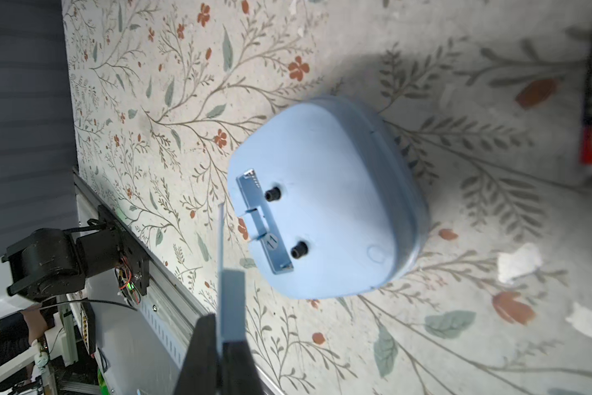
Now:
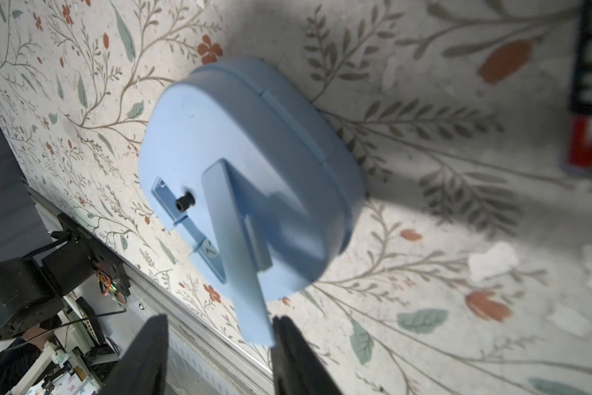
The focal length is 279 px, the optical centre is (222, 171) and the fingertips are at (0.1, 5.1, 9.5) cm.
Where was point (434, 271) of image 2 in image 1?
[466, 270]
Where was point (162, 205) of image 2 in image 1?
[242, 193]
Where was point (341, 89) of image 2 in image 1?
[404, 105]
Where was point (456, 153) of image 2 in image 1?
[494, 162]
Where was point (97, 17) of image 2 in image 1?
[207, 35]
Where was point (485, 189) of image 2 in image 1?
[516, 193]
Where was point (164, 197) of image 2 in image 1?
[245, 187]
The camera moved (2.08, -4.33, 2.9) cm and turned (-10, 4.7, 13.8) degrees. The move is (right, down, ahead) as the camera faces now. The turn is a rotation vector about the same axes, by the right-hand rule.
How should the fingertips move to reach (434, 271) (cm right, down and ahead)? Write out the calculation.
Same point in image 1: (466, 270)
Lens distortion: small
Corrected for the turn = (466, 270) rotated by (10, -4.7, -13.8) degrees = (432, 162)
Disparity in y = 162 - 271 = -109 px
Pixels from centre = 162 - 171 = -9 px
Depth = (focal length * move down - pixels from centre * move ahead) / disparity = (279 * (-4.33) - (-9) * 2.9) / (-109) = (-1208.07 - (-26.1)) / (-109) = -1181.97 / (-109) = 10.8 cm
Right of the camera ~ 8.3 cm
Down from the camera ~ 3.6 cm
Offset = (right, down, depth) - fingertips = (8.3, 3.6, 10.8) - (0.1, 5.1, 9.5) = (8.2, -1.5, 1.3) cm
Between the fingers? no
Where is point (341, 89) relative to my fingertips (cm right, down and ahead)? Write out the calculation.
Same point in image 1: (404, 105)
Lens distortion: small
Corrected for the turn = (404, 105) rotated by (10, -4.7, -13.8) degrees = (358, 15)
Disparity in y = 15 - 89 = -74 px
Pixels from centre = 15 - 171 = -156 px
Depth = (focal length * move down - pixels from centre * move ahead) / disparity = (279 * (-4.33) - (-156) * 2.9) / (-74) = (-1208.07 - (-452.4)) / (-74) = -755.67 / (-74) = 10.2 cm
Right of the camera ~ 4.4 cm
Down from the camera ~ -2.8 cm
Offset = (right, down, depth) - fingertips = (4.4, -2.8, 10.2) - (0.1, 5.1, 9.5) = (4.3, -7.9, 0.7) cm
Between the fingers? no
